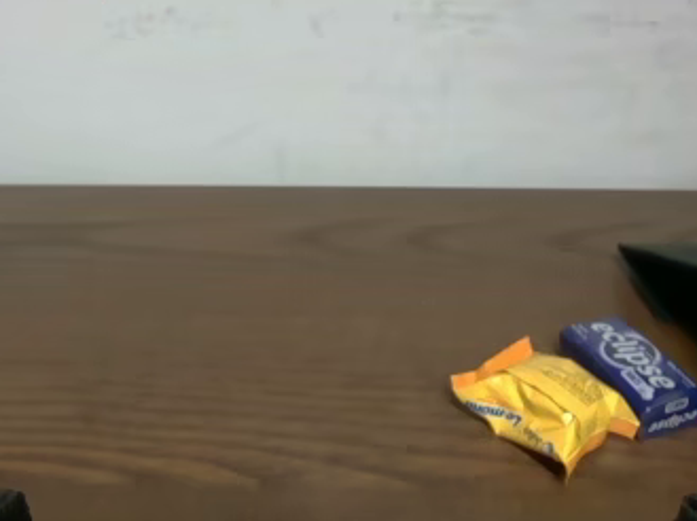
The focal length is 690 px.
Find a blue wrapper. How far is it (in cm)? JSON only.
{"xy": [609, 348], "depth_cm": 36.8}
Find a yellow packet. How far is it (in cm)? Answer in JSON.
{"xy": [543, 403], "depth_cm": 32.9}
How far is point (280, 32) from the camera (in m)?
0.551
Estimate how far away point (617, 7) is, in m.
0.536
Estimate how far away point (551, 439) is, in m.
0.320
